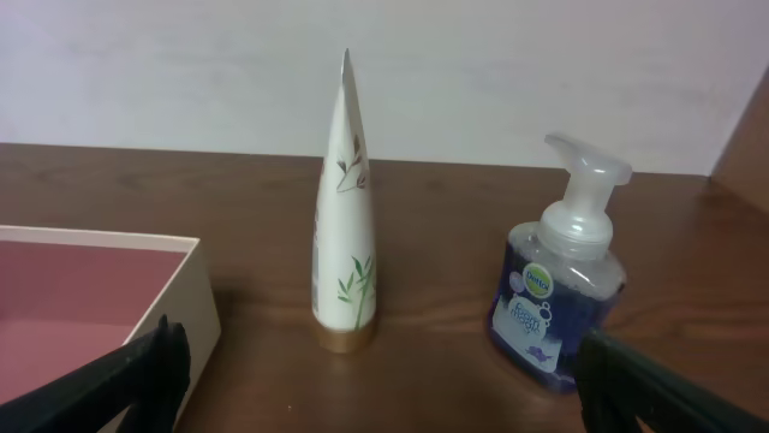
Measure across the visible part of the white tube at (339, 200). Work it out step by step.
Real span ~ 3.3 cm
Edge pixels: (317, 200), (370, 200)
Span in the image = 370 - 317 = 53 px
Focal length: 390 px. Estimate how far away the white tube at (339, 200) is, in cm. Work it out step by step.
Distance from the camera = focal length * real span / span in the image = 390 * 3.3 / 53 = 24.3 cm
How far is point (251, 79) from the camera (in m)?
0.548
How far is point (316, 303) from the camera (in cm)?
28.3
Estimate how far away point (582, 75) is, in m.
0.551
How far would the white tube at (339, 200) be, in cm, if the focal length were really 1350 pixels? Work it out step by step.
Distance from the camera = focal length * real span / span in the image = 1350 * 3.3 / 53 = 84.1 cm
